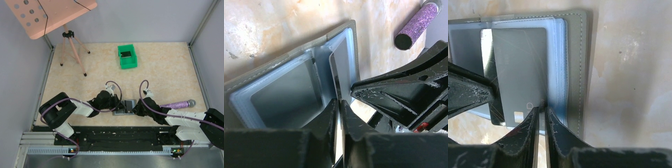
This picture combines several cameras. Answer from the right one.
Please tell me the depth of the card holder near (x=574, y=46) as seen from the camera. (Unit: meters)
0.133m
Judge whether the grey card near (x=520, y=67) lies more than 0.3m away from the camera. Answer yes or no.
No
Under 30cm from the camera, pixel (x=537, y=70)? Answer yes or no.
Yes
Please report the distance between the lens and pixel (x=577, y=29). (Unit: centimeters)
13.0cm
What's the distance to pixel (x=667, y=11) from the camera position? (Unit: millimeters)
106mm
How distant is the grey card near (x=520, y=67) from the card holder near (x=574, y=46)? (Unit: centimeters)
4.9cm
